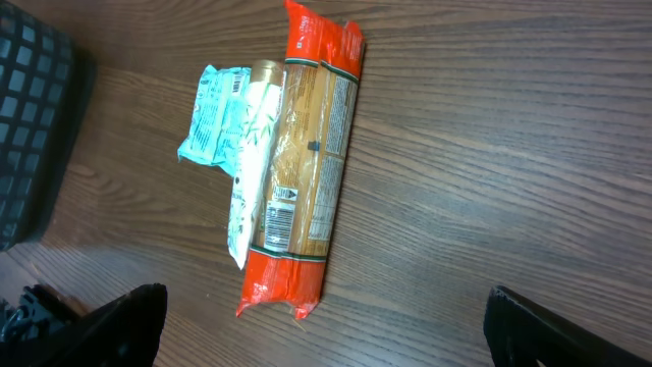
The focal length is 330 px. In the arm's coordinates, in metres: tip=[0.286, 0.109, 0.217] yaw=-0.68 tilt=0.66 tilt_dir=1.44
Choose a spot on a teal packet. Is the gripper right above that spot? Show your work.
Teal packet: pixel (209, 146)
Where the gripper would land: (417, 248)
Gap right in the picture ≈ -0.223 m
Gap up in the picture ≈ 0.109 m
Picture right, in the arm's axes = (cos(yaw), sin(yaw)) = (cos(-0.68), sin(-0.68)) = (0.778, -0.629)
Picture up, in the arm's axes = (-sin(yaw), cos(yaw)) = (0.629, 0.778)
Move = gap right × picture right + gap up × picture up = -0.223 × (0.778, -0.629) + 0.109 × (0.629, 0.778) = (-0.105, 0.225) m
New position = tip + move = (0.286, 0.109) + (-0.105, 0.225) = (0.181, 0.334) m
Distance to move = √((-0.105)² + 0.225²) = 0.248 m
Lined up (within 0.02 m)? 0.248 ≥ 0.02, so no
